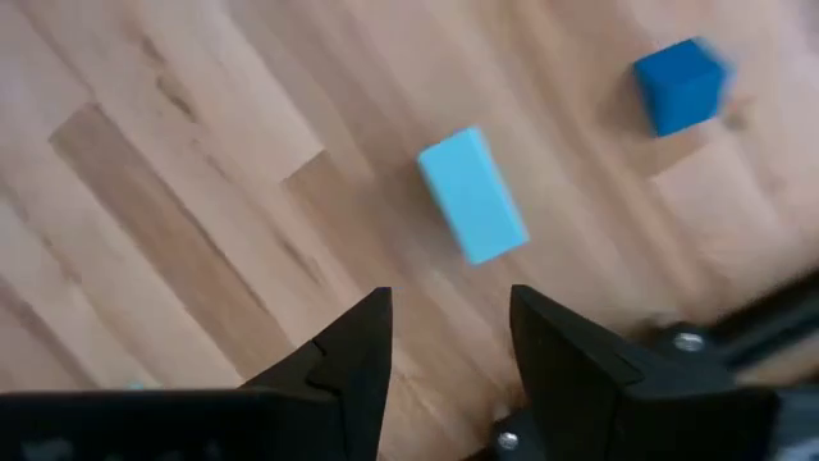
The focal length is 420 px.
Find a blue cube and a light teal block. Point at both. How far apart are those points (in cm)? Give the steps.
Blue cube: at (681, 85), depth ≈ 19.2 cm
Light teal block: at (472, 194), depth ≈ 19.7 cm
Gap across the image ≈ 10.9 cm
Depth gap = 19.7 − 19.2 = 0.5 cm
Total distance = √(gap across the image² + depth gap²) = √(10.9² + 0.5²) = 10.9 cm
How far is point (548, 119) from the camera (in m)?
0.219
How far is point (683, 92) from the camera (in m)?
0.193
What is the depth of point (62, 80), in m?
0.233
